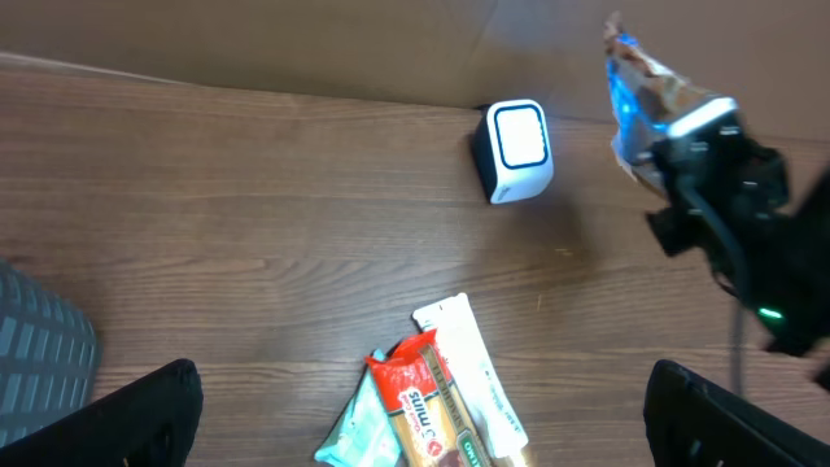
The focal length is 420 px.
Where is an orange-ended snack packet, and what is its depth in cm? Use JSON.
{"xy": [431, 420], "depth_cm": 45.1}
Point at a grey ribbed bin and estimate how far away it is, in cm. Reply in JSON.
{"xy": [49, 357], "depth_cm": 35.6}
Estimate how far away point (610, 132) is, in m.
0.715
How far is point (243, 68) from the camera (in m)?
0.580
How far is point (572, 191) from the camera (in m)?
0.656
